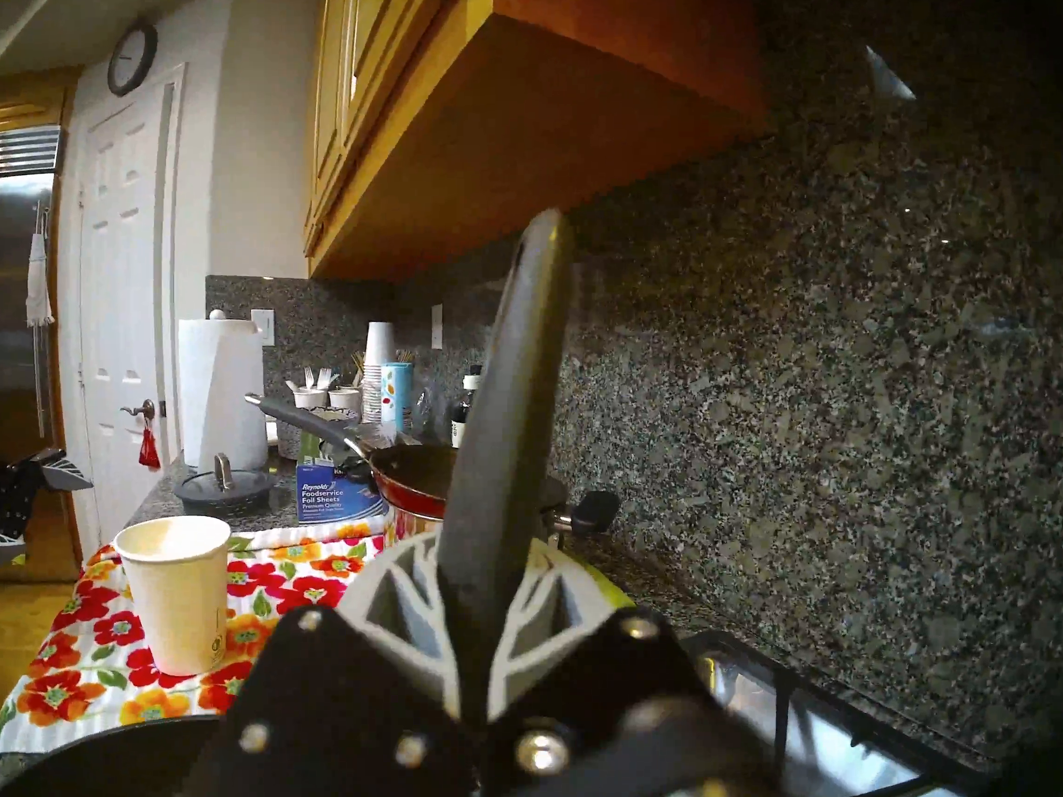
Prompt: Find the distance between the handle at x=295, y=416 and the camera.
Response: about 52.7 centimetres

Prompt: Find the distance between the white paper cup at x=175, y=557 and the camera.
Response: about 29.3 centimetres

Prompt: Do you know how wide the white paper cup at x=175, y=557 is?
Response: about 7.0 centimetres

